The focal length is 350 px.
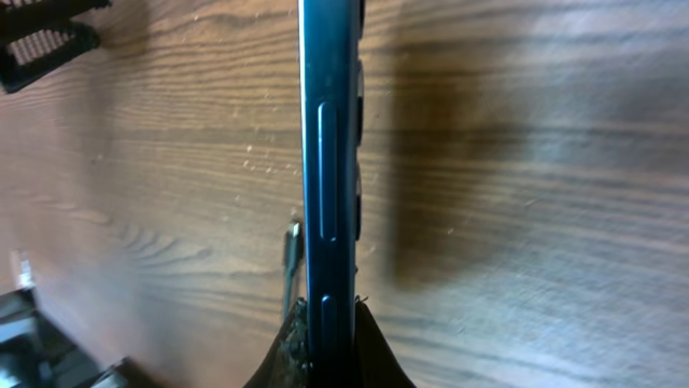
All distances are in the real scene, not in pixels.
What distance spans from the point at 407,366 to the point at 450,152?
116 millimetres

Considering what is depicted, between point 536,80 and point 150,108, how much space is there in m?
0.266

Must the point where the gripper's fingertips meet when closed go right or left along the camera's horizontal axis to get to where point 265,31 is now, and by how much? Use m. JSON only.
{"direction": "left", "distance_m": 0.040}

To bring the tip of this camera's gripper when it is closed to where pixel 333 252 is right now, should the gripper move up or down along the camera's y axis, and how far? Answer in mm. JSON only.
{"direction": "up", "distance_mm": 25}

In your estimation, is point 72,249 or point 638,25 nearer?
point 638,25

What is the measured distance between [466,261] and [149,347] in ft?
1.304

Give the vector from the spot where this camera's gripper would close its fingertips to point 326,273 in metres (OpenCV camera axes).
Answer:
(-0.002, -0.021, -0.036)

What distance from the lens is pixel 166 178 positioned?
0.281m

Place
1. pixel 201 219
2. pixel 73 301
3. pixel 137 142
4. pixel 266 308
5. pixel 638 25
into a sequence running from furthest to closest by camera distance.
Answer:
1. pixel 73 301
2. pixel 137 142
3. pixel 201 219
4. pixel 266 308
5. pixel 638 25

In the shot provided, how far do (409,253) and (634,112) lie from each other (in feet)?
0.324

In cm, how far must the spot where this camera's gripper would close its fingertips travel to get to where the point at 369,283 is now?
9.2

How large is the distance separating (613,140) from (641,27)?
33 millimetres

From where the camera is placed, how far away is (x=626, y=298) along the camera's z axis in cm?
12.0

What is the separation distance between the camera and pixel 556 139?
0.121m

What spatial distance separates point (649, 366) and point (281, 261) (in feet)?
0.584

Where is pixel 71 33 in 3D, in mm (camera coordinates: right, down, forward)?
(-221, -130, 283)

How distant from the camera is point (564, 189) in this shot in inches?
4.83

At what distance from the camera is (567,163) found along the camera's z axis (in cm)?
12.0

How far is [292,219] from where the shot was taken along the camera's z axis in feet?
0.680

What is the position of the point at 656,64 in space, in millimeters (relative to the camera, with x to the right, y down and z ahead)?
(92, -38, 102)

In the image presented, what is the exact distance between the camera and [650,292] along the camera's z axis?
115mm

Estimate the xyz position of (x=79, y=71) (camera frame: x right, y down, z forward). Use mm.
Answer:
(-253, -117, 333)

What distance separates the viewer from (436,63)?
0.138m

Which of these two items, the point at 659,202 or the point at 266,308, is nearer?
the point at 659,202

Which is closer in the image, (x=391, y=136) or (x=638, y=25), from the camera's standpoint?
(x=638, y=25)

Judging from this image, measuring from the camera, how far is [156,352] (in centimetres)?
38.8

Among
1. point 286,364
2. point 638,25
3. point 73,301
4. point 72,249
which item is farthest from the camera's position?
point 73,301
